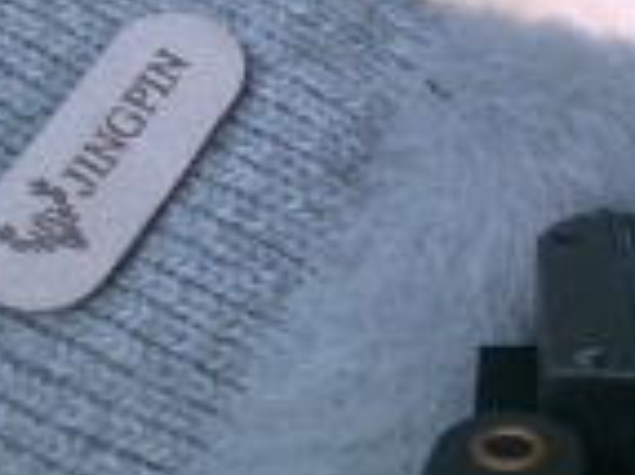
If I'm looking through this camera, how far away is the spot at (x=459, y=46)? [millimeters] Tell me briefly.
About 125 mm.
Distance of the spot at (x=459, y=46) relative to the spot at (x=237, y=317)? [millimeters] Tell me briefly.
Looks like 46 mm.
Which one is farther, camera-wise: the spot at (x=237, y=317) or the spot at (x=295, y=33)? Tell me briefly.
The farther one is the spot at (x=295, y=33).
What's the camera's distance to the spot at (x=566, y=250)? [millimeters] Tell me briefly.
Somewhere near 93 mm.
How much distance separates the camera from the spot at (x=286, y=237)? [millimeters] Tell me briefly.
About 114 mm from the camera.
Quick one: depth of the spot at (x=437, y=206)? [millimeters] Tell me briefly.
Estimated at 112 mm.
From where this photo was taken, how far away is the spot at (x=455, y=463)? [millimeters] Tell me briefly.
Somewhere near 68 mm.
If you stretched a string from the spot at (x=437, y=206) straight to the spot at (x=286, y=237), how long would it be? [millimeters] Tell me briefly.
Approximately 18 mm.
